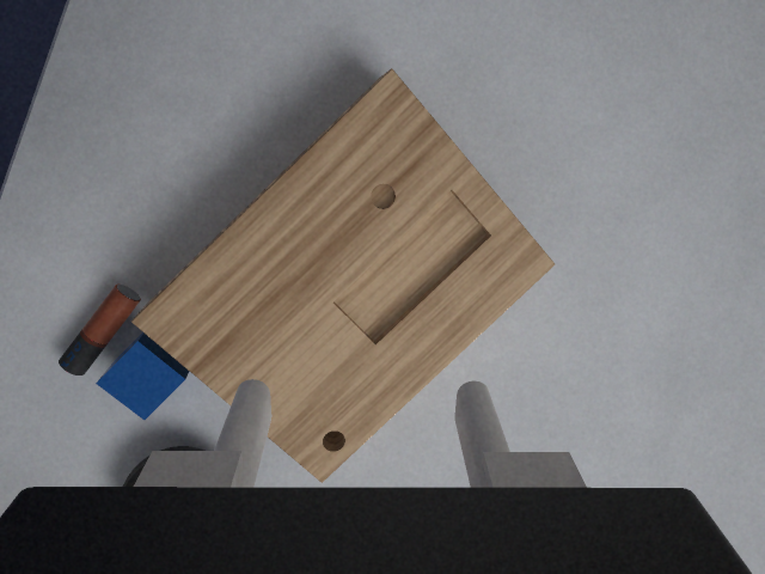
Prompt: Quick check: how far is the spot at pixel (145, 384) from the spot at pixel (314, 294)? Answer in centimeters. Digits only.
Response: 9.5

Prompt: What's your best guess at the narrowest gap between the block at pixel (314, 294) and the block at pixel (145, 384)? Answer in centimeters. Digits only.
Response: 0.7

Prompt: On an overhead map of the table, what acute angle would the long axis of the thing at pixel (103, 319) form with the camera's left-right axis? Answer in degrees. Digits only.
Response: 51

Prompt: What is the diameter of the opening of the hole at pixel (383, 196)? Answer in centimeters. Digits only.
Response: 1.2

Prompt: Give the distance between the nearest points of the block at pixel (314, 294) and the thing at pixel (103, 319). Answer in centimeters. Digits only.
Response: 0.3

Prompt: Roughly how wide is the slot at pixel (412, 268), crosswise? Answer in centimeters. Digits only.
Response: 3.1

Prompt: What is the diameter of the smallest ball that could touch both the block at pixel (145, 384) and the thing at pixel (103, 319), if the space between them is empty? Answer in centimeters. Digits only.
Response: 0.8

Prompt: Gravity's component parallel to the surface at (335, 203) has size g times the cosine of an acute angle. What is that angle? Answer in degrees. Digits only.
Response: 90

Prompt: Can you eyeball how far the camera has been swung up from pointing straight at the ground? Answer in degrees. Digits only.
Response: 16

